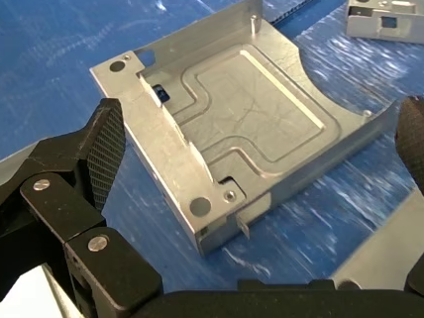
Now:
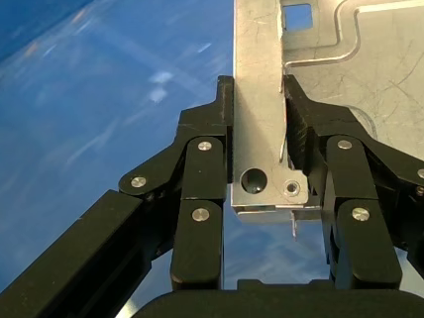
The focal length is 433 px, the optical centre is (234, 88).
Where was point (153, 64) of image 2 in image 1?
out of view
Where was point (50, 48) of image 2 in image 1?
out of view
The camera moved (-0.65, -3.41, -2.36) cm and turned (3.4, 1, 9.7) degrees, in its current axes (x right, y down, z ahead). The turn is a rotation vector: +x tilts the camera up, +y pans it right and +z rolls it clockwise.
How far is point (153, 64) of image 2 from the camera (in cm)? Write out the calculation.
Match in image 1: out of view, so can't triangulate
Estimated depth ≈ 35.1 cm
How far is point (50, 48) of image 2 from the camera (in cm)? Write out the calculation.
Match in image 1: out of view, so can't triangulate
Estimated depth ≈ 39.1 cm
